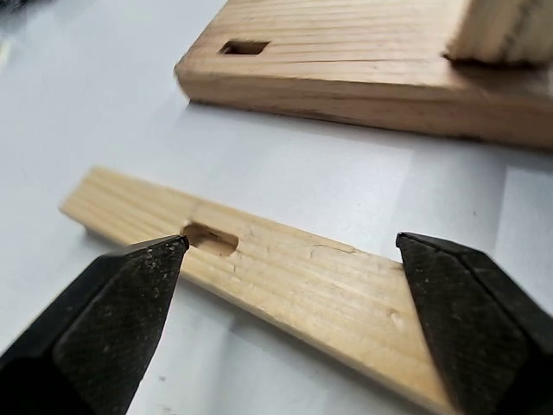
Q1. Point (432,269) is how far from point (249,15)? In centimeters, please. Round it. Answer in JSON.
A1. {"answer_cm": 24}

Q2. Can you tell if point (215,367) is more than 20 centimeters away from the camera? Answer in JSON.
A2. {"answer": false}

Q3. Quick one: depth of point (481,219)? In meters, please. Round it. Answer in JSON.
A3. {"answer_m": 0.11}

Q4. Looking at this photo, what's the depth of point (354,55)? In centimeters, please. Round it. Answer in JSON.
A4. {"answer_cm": 15}

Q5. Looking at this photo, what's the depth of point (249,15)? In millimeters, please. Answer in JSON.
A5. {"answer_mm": 210}

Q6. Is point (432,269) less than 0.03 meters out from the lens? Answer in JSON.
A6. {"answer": false}

